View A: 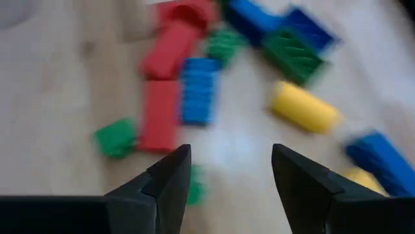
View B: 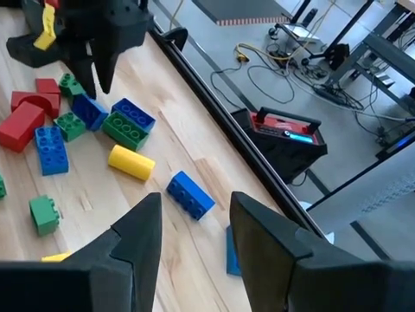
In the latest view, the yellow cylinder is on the left.
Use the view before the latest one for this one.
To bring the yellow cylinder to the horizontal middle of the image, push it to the left.
